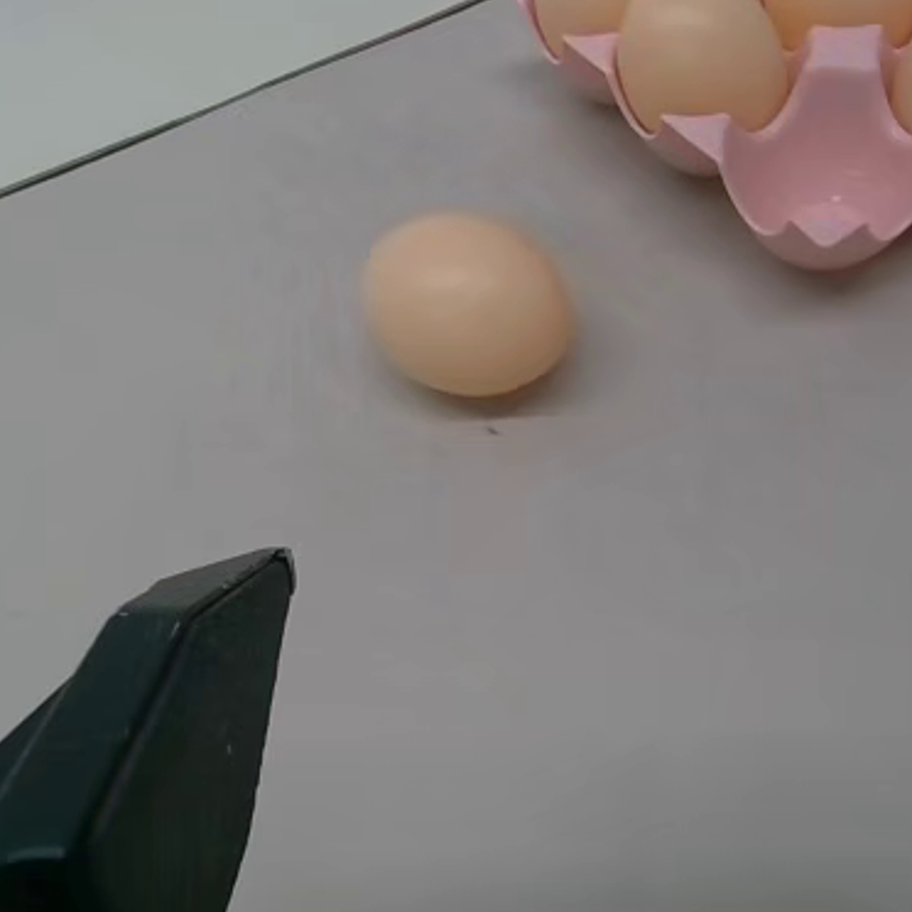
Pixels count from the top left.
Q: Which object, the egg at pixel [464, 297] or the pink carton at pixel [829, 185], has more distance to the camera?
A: the pink carton
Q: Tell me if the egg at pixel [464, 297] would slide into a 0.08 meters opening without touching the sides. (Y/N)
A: Y
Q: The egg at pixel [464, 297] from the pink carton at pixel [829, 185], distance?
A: 4.0 inches
